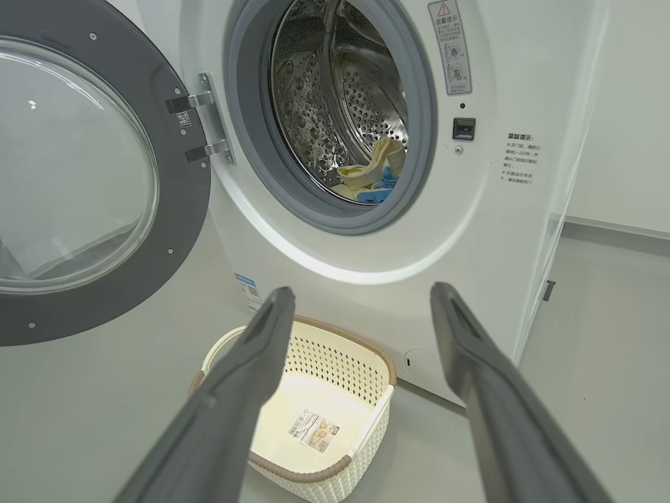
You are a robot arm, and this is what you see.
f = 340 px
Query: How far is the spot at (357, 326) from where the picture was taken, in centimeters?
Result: About 61.7 centimeters
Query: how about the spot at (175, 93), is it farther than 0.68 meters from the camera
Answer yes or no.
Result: No
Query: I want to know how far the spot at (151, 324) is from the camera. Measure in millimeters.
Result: About 926 millimeters
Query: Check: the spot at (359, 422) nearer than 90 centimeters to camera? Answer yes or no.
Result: Yes
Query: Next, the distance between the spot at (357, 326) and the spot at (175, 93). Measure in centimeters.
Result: About 46.2 centimeters
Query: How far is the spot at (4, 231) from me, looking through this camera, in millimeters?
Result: About 414 millimeters
